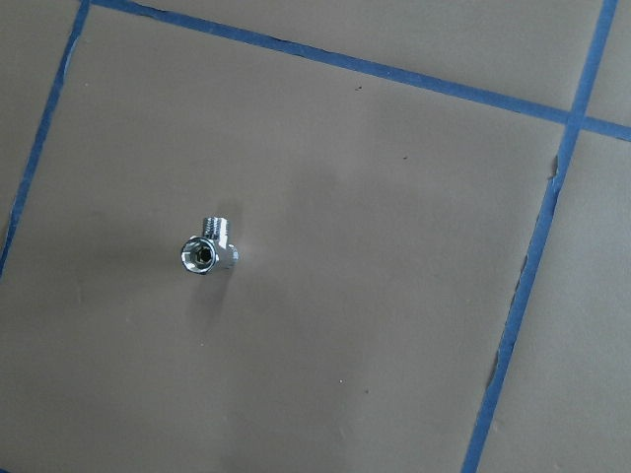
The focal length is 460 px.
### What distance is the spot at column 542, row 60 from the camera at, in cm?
About 33.8 cm from the camera.

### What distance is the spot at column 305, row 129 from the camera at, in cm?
About 35.5 cm from the camera.

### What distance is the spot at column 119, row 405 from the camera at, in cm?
About 36.1 cm from the camera.

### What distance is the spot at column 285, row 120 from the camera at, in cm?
About 35.7 cm from the camera.

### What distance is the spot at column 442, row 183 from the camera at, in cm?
About 34.2 cm from the camera.

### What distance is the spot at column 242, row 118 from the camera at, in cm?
About 36.1 cm from the camera.

